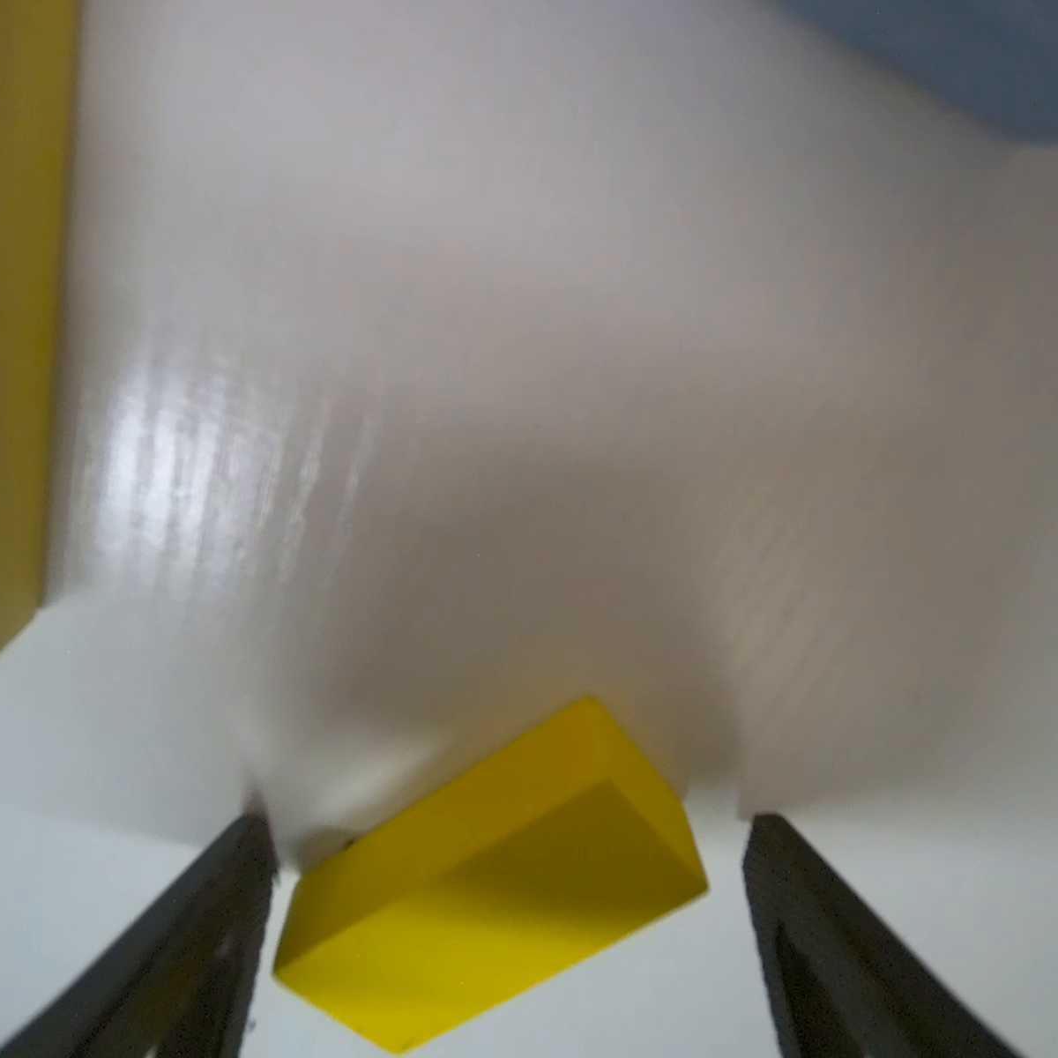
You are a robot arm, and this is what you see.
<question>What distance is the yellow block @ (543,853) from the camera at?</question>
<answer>About 81 mm.</answer>
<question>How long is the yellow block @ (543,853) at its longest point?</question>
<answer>Best guess, 63 mm.</answer>
